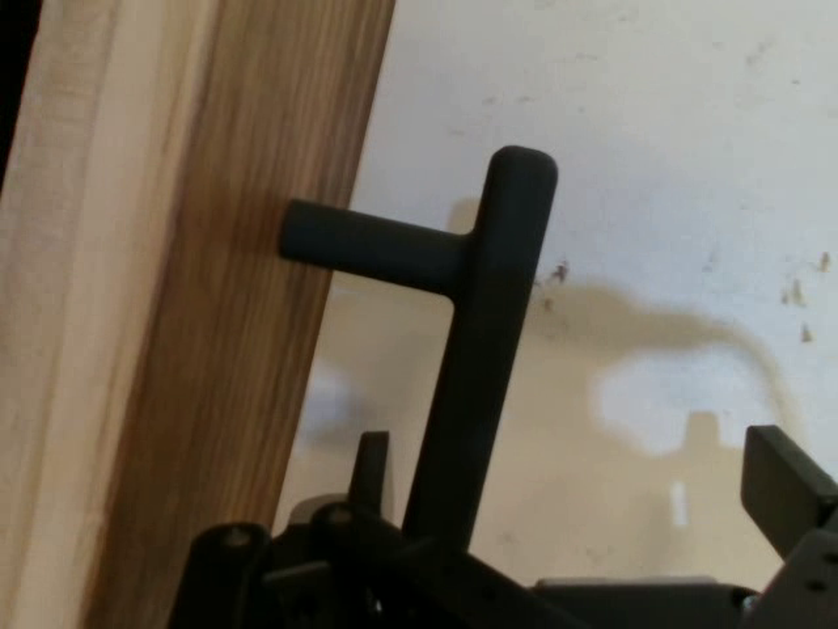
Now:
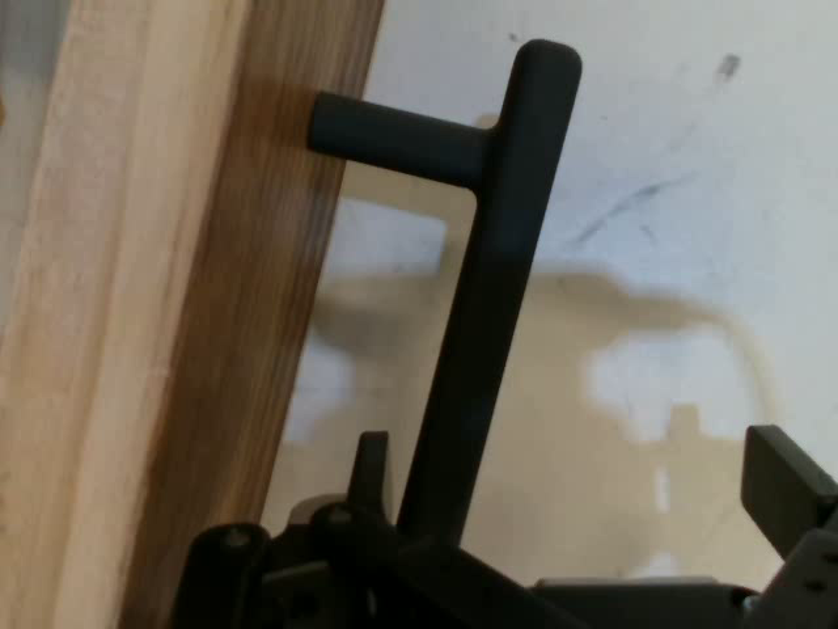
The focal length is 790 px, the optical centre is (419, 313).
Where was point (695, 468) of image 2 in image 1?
out of view
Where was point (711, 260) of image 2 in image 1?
out of view
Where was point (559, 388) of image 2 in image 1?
out of view
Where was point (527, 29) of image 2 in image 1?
out of view
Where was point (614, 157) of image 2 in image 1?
out of view
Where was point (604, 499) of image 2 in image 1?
out of view
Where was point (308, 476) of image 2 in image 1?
out of view
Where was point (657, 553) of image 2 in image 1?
out of view
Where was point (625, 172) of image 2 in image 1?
out of view
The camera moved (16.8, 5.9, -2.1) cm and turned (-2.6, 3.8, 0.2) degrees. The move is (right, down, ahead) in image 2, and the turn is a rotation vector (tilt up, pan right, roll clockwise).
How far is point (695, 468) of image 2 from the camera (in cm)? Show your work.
Match in image 1: out of view, so can't triangulate
Depth ≈ 23.9 cm
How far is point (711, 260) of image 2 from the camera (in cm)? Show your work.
Match in image 1: out of view, so can't triangulate
Depth ≈ 23.8 cm
